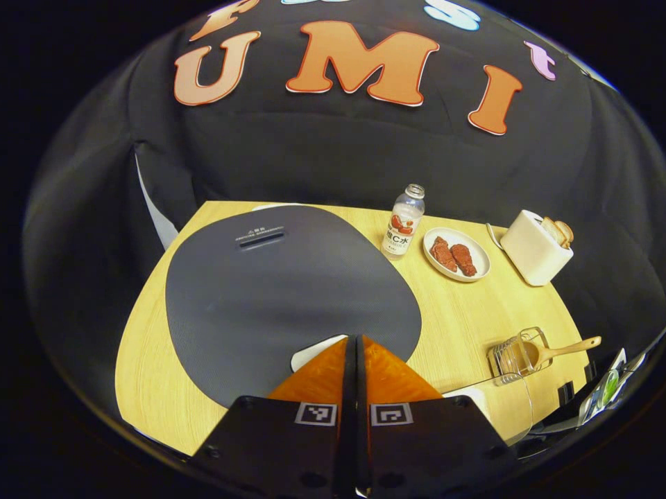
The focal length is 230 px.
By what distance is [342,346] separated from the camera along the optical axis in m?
0.135

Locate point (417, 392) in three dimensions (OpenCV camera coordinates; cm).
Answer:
(3.7, 7.5, 7.6)

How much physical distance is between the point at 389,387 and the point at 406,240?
0.416 m

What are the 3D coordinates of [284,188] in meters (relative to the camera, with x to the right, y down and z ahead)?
(-0.161, -0.228, 0.693)

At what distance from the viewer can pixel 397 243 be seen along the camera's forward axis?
47.4cm

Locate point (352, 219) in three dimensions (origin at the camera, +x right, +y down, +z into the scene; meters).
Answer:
(0.055, -0.100, 0.637)

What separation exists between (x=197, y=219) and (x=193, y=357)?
0.611m

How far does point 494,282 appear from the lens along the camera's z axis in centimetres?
45.8

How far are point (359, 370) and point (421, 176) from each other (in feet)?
2.197

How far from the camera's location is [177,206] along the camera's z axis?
824mm

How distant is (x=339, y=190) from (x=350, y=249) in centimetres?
51.1

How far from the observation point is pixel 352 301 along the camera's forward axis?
181mm

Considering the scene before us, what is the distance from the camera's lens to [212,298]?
162mm

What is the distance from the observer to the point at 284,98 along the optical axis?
456 mm

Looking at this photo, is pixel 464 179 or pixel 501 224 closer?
pixel 464 179

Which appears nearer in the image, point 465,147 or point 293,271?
point 293,271

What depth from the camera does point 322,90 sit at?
435 mm

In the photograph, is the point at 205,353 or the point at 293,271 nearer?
the point at 205,353

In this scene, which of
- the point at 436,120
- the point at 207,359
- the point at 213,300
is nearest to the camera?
the point at 207,359

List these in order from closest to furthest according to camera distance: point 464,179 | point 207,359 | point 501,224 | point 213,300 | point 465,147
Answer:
point 207,359, point 213,300, point 465,147, point 464,179, point 501,224

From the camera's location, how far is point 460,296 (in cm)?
42.3

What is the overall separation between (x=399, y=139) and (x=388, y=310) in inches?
22.21

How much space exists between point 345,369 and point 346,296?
0.083m
